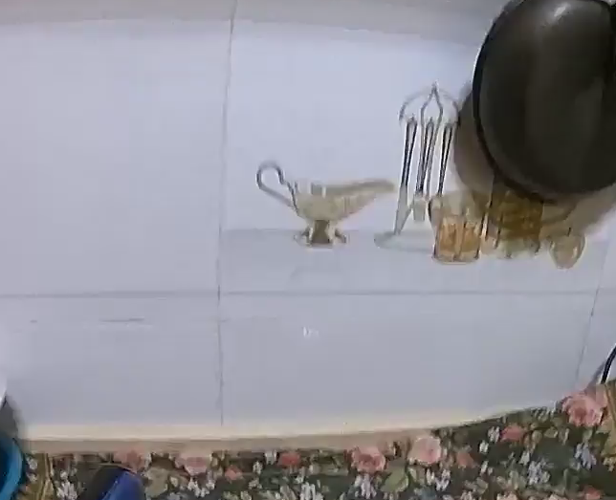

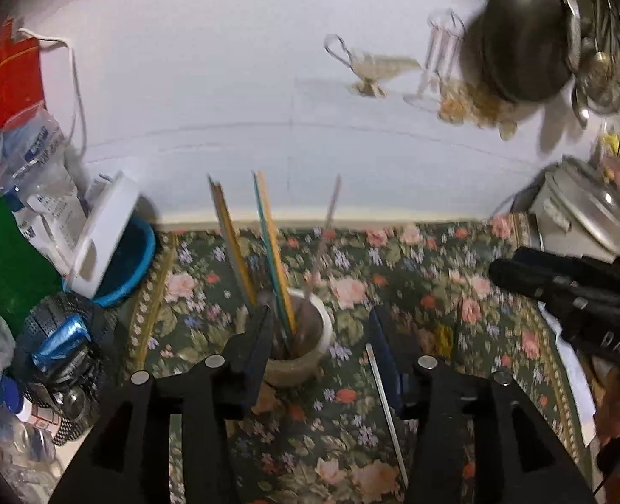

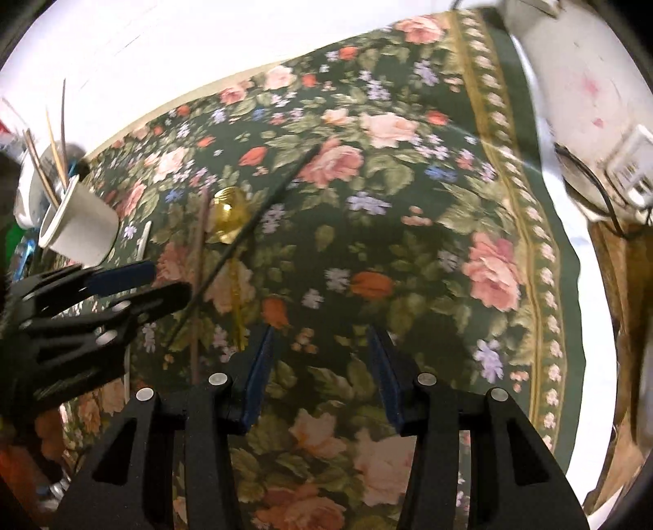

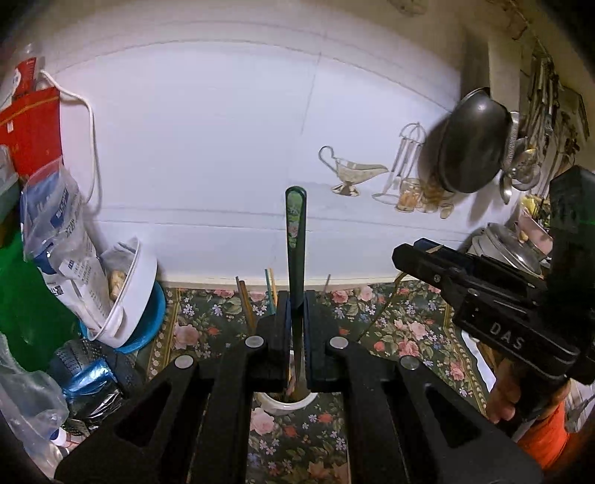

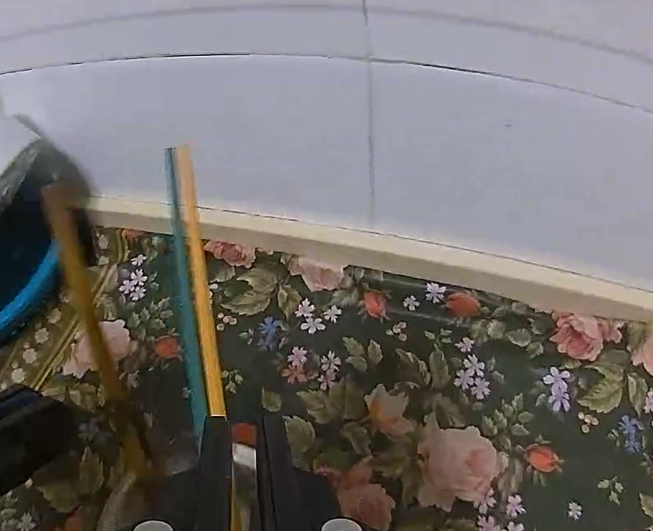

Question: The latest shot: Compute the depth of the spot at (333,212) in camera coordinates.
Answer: Roughly 0.349 m

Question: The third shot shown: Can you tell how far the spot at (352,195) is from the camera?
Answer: Roughly 0.181 m

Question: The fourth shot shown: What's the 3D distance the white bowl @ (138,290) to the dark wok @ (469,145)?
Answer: Roughly 0.550 m

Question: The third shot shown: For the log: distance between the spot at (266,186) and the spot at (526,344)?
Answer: Roughly 0.238 m

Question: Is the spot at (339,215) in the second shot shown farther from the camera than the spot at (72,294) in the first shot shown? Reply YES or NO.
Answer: NO

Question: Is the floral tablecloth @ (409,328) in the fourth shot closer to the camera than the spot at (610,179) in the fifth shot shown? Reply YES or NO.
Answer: NO

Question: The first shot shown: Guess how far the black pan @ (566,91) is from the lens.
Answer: Roughly 0.486 m

